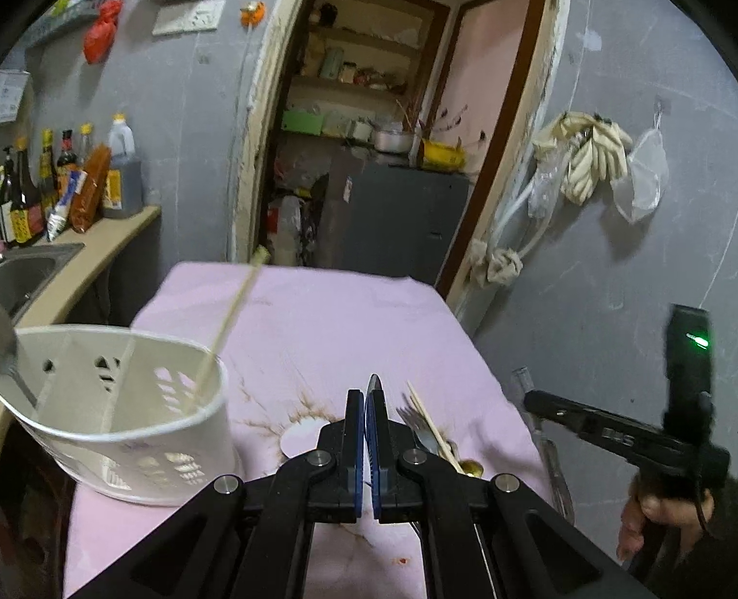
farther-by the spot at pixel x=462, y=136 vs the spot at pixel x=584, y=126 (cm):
74
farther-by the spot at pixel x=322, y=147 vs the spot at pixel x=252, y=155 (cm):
113
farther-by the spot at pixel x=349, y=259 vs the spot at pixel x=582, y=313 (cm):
62
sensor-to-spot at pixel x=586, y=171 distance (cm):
55
